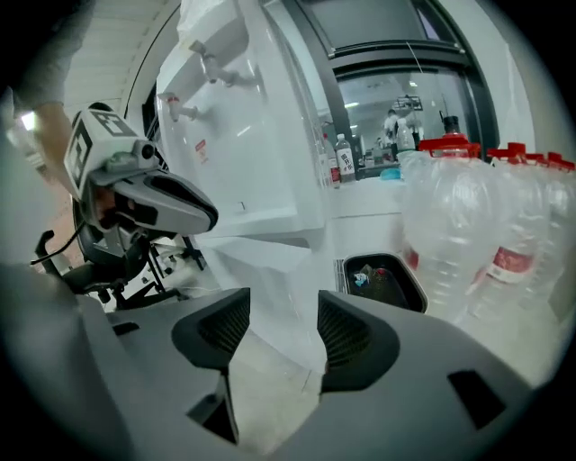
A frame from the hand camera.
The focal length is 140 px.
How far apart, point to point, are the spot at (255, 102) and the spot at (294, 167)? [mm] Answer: 119 millimeters or so.
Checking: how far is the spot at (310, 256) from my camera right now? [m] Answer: About 0.228 meters from the camera.
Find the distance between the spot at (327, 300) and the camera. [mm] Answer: The depth is 75 millimeters.
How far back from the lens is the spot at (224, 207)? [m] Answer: Estimated at 0.248 meters.
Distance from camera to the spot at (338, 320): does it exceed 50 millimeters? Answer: Yes.
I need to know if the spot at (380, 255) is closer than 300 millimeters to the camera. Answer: No.
